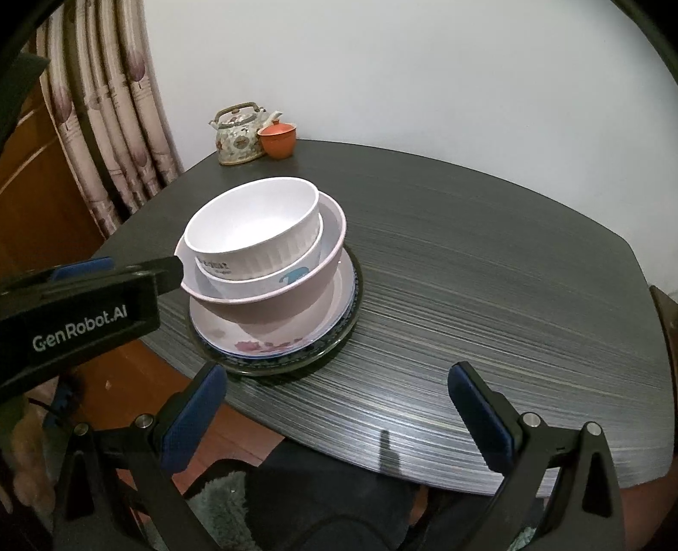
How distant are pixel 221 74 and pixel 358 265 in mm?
698

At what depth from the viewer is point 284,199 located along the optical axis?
0.22 m

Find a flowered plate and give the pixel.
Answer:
(269, 346)

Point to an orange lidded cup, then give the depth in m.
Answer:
(278, 139), 0.478 m

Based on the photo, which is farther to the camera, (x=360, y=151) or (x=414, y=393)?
(x=360, y=151)

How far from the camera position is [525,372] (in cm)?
20.0

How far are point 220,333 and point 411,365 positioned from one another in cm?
17.4

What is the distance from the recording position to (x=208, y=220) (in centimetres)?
20.9

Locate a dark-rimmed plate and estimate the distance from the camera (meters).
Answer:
[342, 334], 0.210 meters

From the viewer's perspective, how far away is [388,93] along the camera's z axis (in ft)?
1.48

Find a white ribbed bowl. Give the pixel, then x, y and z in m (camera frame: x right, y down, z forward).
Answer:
(252, 227), at (-0.079, -0.044, 0.232)

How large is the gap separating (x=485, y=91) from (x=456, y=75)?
6.2 cm

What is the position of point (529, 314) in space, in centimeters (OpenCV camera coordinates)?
(21.6, 4.2, 24.4)

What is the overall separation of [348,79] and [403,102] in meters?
0.13

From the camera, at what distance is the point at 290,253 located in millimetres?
172

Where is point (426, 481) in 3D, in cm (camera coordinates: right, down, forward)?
(6.6, 15.3, 14.8)

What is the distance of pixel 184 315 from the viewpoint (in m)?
0.24

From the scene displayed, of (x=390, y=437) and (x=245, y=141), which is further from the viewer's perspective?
(x=245, y=141)

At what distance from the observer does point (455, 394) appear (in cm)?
9.3

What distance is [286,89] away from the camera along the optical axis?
51.6cm

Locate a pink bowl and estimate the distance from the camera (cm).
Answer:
(295,300), 17.2 cm

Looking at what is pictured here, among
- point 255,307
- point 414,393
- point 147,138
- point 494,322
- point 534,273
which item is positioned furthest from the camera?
point 147,138

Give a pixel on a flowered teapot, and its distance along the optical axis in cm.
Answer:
[237,137], 48.4 cm
